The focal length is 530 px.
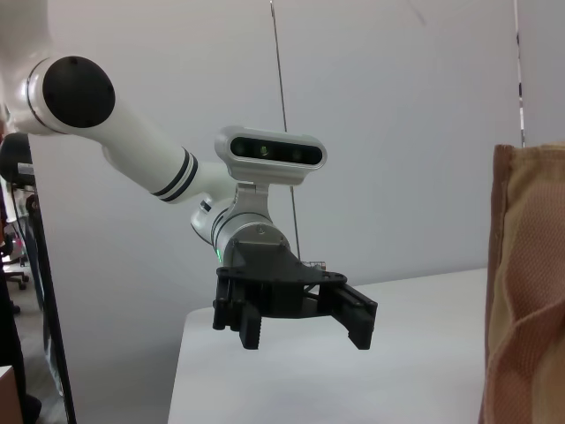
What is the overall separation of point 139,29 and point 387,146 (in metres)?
0.425

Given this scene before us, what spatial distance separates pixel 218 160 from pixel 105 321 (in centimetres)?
31.0

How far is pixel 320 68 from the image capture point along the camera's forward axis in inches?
33.53

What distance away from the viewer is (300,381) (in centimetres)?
53.6

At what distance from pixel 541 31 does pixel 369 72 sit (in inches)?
11.16

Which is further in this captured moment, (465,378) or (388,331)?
(388,331)

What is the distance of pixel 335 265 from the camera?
89.0cm

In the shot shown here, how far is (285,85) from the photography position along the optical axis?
2.778 ft

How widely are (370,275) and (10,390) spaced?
2.580ft

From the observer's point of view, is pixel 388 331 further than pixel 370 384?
Yes

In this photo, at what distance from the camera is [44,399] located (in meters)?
1.889

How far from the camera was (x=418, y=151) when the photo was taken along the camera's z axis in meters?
0.890

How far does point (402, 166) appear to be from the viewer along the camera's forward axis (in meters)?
0.889

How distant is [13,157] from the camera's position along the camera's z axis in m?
1.268

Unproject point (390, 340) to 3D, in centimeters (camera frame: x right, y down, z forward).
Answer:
(11.8, 14.7, 62.1)

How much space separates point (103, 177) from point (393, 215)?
46.8cm

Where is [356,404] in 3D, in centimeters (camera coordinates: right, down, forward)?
(6.0, 16.9, 47.8)

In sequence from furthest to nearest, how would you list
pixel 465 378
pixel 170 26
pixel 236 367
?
pixel 170 26, pixel 236 367, pixel 465 378

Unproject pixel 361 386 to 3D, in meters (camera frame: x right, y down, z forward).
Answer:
(0.069, 0.165, 0.511)

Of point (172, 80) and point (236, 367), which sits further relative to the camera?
point (172, 80)

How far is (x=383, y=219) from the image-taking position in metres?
0.893

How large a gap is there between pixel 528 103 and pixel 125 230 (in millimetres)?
689

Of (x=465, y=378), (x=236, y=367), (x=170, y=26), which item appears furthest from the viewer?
(x=170, y=26)
